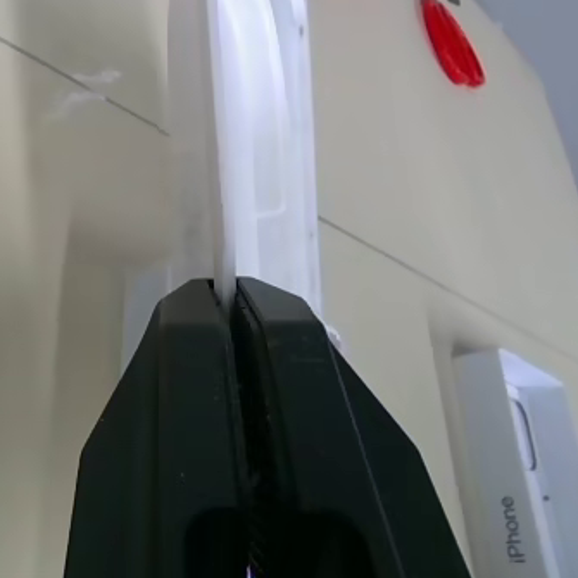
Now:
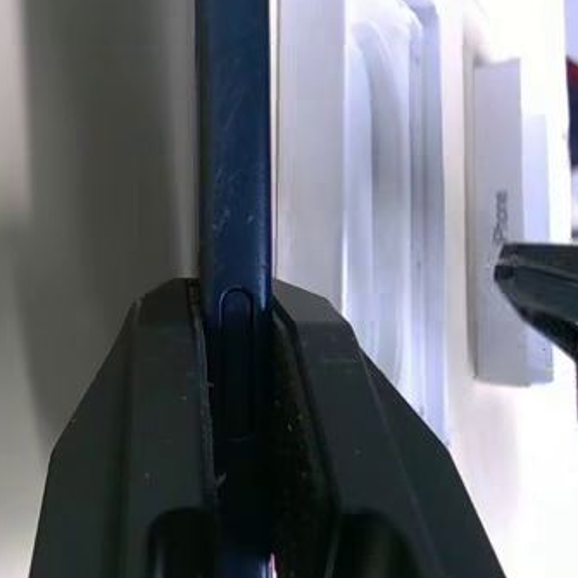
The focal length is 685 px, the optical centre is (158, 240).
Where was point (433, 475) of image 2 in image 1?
on the gripper
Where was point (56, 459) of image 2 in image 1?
on the gripper
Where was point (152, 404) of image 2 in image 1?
on the gripper
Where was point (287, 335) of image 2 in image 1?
on the gripper
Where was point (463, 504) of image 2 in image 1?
on the gripper
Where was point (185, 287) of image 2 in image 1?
on the gripper
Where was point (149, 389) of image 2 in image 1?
on the gripper
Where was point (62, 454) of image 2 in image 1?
on the gripper
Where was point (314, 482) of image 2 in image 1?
on the gripper
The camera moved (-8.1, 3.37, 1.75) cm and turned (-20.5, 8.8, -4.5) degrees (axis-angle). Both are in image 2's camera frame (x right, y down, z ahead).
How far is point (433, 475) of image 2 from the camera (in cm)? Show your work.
Same point in image 1: it moves with the camera, so can't triangulate
Depth ≈ 6.2 cm
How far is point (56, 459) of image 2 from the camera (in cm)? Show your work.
Same point in image 1: it moves with the camera, so can't triangulate
Depth ≈ 6.4 cm
